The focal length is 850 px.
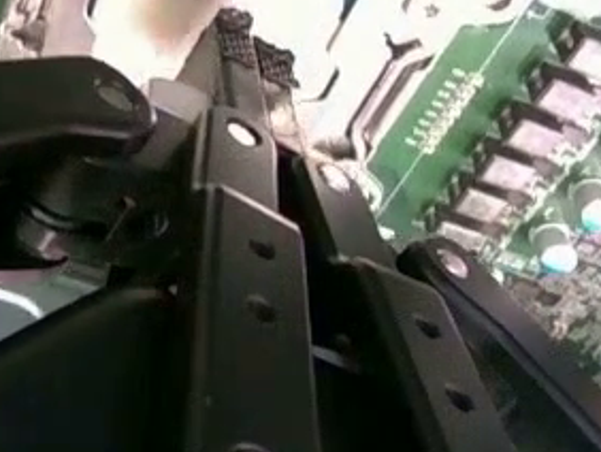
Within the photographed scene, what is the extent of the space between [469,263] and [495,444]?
4.5 cm

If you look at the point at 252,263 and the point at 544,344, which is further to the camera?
the point at 544,344

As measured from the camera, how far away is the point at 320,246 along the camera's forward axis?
0.110 metres

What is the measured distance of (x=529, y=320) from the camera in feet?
0.390

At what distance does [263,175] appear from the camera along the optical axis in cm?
11.2

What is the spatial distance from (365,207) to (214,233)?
0.040m

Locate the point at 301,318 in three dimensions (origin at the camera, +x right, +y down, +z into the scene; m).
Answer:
(0.000, 0.009, 0.086)

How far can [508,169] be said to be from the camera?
18.6 cm

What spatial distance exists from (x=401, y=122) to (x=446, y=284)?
0.074 meters

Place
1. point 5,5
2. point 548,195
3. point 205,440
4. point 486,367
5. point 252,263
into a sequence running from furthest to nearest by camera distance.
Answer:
point 548,195
point 5,5
point 486,367
point 252,263
point 205,440

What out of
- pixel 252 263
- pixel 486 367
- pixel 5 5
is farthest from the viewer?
pixel 5 5

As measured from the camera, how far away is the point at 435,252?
0.124 m

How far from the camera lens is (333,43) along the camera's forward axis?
164 millimetres

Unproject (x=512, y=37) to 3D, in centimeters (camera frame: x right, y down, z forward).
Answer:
(4.1, -3.7, 17.1)

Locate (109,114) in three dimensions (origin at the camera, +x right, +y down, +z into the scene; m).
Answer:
(-0.025, -0.014, 0.107)

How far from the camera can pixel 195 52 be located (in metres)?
0.159

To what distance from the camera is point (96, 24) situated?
0.160m

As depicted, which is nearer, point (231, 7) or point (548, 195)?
point (231, 7)

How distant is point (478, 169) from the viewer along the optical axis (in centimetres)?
18.8

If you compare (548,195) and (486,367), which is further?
(548,195)

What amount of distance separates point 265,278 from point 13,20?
0.329 feet

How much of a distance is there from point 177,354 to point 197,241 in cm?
1.6

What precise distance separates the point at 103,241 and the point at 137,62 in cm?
6.9
